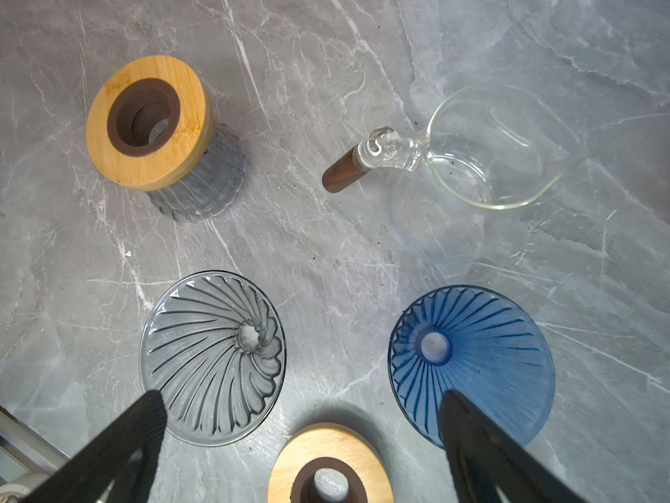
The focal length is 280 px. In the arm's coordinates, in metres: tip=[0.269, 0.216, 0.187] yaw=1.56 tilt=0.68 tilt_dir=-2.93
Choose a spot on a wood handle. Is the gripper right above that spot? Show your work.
Wood handle: pixel (342, 173)
Where the gripper would land: (337, 339)
Offset right in the image ≈ 0.012 m
Offset up in the image ≈ 0.123 m
Image right, in the arm's axes = (cos(yaw), sin(yaw)) = (cos(1.56), sin(1.56)) = (0.011, 1.000)
Image up, in the arm's axes = (-sin(yaw), cos(yaw)) = (-1.000, 0.011)
Move = offset right × image right + offset up × image up = 0.012 × (0.011, 1.000) + 0.123 × (-1.000, 0.011) = (-0.123, 0.013) m
Goal = tip + move = (0.269, 0.216) + (-0.123, 0.013) = (0.146, 0.229) m
Distance to move = √((-0.123)² + 0.013²) = 0.124 m
Lined up (within 0.02 m)? 0.124 ≥ 0.02, so no
